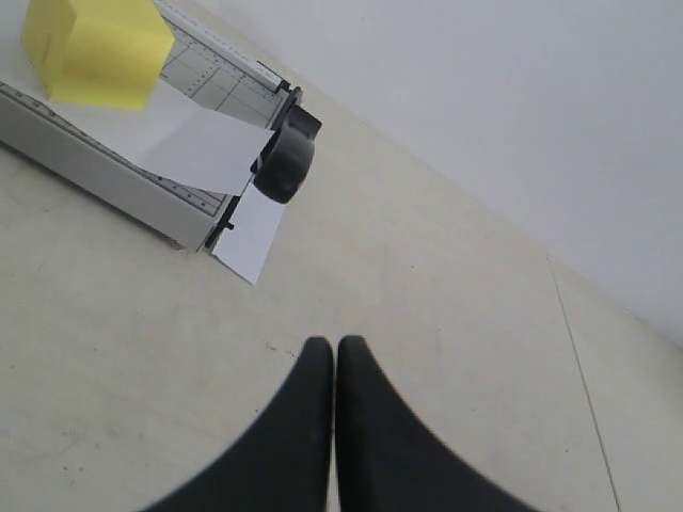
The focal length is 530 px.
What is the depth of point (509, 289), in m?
0.58
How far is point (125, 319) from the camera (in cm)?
29.5
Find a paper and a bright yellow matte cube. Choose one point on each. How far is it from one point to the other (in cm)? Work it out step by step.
Paper: pixel (242, 248), depth ~ 38.6 cm
Bright yellow matte cube: pixel (98, 52), depth ~ 31.1 cm
Gap in the image plane ~ 13.7 cm
Depth gap = 38.6 - 31.1 = 7.5 cm
Distance = sqrt(gap in the image plane**2 + depth gap**2) = sqrt(13.7**2 + 7.5**2) = 15.6 cm
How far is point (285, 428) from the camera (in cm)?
8.0
